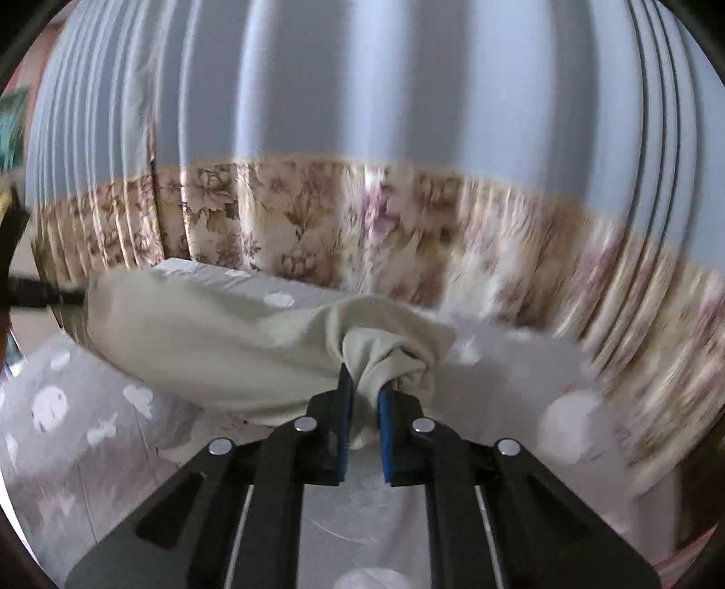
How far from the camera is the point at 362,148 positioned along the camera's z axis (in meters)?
0.450

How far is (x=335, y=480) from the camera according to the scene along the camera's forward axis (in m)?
0.064

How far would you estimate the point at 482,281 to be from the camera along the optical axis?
492 millimetres

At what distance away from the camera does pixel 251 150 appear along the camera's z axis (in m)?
0.447

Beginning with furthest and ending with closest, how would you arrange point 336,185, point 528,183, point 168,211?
1. point 168,211
2. point 336,185
3. point 528,183

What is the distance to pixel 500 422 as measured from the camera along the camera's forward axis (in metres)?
0.286

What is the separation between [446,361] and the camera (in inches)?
14.92

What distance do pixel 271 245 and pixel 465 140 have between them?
430 mm

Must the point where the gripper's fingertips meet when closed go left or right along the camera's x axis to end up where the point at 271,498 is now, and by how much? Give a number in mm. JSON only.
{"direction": "left", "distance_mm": 22}

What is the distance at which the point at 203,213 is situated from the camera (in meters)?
0.592

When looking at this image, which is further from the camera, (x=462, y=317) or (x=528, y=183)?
(x=462, y=317)

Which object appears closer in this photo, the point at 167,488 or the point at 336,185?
the point at 167,488

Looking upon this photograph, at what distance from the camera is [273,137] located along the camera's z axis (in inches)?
17.39

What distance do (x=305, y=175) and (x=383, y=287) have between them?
0.272 m

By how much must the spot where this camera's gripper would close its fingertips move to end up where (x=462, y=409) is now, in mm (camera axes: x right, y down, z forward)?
(120, 100, 177)

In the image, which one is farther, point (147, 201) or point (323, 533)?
point (147, 201)

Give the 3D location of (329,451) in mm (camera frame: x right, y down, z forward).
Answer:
(-9, 44, 70)

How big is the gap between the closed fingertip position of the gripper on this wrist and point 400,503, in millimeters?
177

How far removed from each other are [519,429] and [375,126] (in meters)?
0.505

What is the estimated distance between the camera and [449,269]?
55.5 centimetres

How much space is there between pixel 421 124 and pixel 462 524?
495 mm

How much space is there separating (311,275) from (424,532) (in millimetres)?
548

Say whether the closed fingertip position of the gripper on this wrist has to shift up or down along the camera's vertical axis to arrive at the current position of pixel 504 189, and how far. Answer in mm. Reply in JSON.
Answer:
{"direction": "up", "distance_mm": 218}

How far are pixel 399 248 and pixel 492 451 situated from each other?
46.7 centimetres

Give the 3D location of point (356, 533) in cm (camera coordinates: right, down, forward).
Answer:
(-0.5, 19.7, 17.1)

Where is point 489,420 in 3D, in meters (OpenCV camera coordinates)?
(0.152, 0.149, 0.289)

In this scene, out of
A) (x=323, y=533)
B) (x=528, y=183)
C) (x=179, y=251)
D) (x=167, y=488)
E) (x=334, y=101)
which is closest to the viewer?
(x=167, y=488)
